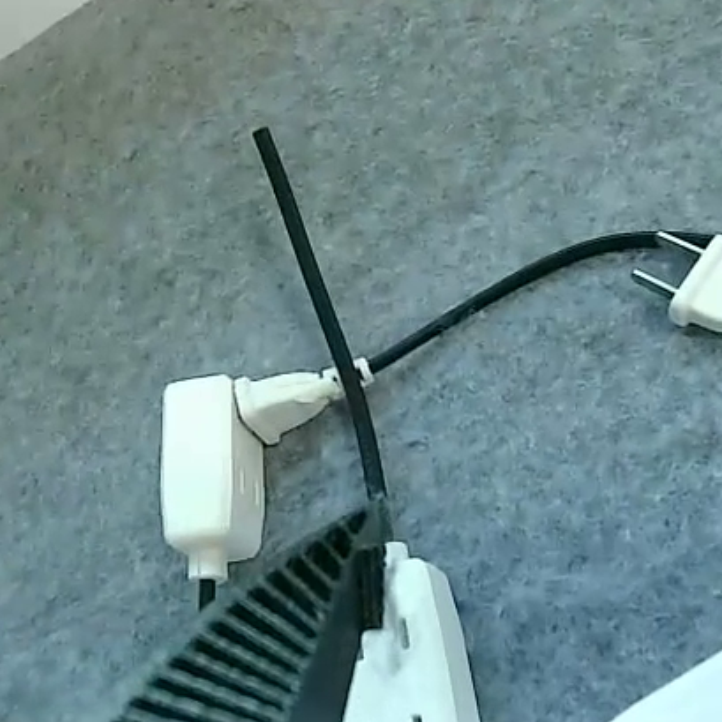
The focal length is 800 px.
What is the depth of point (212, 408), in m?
0.250
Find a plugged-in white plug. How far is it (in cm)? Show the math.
Location: (285, 399)
Opposite edges: (239, 413), (330, 403)
Size in the image = sqrt((330 - 239)^2 + (413 - 403)^2) = 92 px
Physical size: about 3.1 cm
Distance from the camera = focal length * physical size / size in the image = 800 * 3.1 / 92 = 27.0 cm
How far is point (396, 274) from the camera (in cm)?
28.9
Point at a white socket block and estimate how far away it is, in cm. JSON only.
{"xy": [408, 678], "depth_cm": 19.9}
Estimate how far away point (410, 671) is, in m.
0.200
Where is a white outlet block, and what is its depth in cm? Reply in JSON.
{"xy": [214, 475], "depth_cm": 24.0}
